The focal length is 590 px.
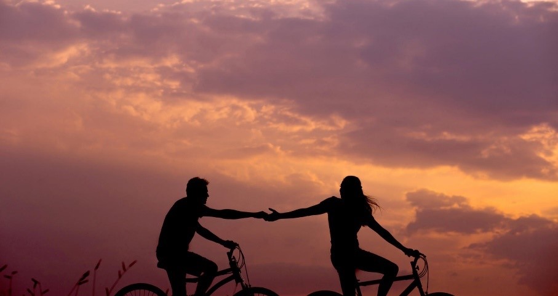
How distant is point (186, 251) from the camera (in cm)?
1024

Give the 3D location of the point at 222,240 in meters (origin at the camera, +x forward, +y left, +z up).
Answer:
(10.47, 1.00, -1.64)

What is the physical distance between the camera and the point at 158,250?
1031 centimetres

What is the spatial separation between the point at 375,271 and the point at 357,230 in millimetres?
673

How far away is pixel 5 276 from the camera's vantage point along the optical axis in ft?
17.0

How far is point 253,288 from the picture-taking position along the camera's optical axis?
394 inches

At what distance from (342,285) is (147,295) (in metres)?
3.96

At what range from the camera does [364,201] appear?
9.12m

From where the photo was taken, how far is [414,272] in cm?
941

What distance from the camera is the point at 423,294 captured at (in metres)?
9.36

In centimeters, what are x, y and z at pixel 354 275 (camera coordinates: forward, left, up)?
(922, -117, -199)

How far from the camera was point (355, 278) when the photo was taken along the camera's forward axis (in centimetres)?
924

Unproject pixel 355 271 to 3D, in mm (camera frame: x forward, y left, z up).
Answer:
(9211, -1185, -1917)

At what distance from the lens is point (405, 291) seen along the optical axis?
940 centimetres
